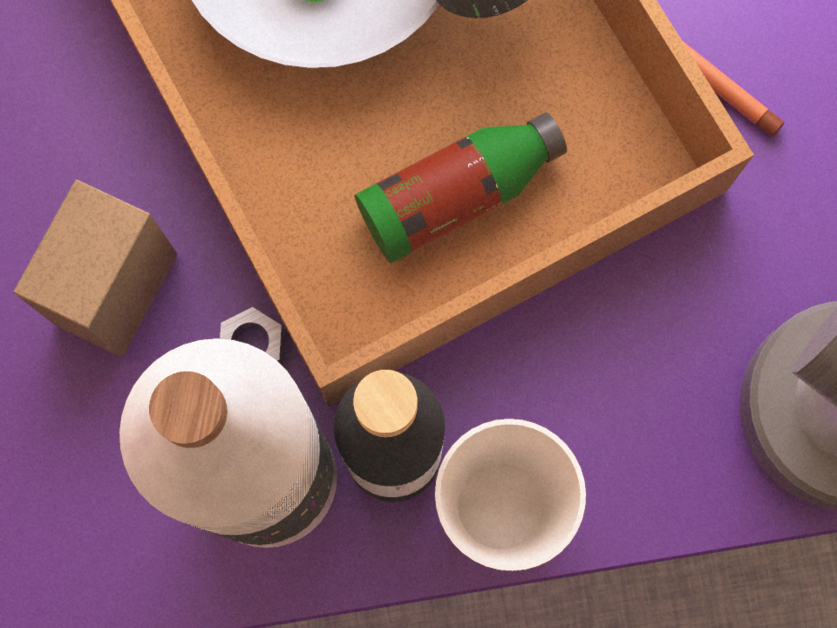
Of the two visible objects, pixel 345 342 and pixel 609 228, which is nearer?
pixel 609 228

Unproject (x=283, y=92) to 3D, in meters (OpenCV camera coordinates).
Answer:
(-0.091, -0.149, 0.906)

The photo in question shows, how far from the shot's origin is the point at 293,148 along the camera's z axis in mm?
898

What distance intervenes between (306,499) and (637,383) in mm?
261

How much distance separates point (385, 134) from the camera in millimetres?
900

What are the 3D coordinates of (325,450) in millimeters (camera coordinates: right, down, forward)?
(-52, 76, 753)

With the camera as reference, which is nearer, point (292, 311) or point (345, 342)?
point (292, 311)

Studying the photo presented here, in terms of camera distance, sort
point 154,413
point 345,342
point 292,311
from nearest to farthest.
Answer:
point 154,413, point 292,311, point 345,342

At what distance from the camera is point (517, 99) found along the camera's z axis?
0.905 m

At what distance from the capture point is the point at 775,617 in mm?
1491

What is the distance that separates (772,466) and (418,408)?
0.873 feet

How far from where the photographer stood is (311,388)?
2.844ft

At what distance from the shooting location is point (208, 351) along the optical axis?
61.7 centimetres

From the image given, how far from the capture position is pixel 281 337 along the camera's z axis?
85.6 cm

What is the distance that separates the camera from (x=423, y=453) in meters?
0.704

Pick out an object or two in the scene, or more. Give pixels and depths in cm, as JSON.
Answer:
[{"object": "bottle", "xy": [457, 184], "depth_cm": 84.1}, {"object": "cup", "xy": [510, 494], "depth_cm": 84.8}]

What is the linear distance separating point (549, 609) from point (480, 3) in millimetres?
851

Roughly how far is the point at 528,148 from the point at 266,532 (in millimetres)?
302
